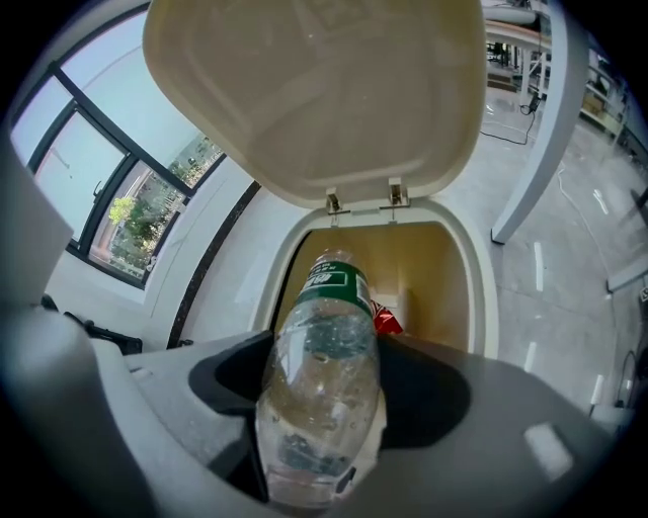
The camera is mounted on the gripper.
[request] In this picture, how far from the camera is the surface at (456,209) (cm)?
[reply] about 10.9 centimetres
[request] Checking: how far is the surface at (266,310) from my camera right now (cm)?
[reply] about 15.6 centimetres
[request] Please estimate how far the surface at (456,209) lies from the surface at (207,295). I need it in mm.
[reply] about 1383 millimetres
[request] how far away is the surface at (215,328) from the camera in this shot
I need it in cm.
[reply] about 84.9 centimetres
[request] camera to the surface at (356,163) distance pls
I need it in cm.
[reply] about 12.2 centimetres
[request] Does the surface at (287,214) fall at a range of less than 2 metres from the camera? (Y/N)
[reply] Y
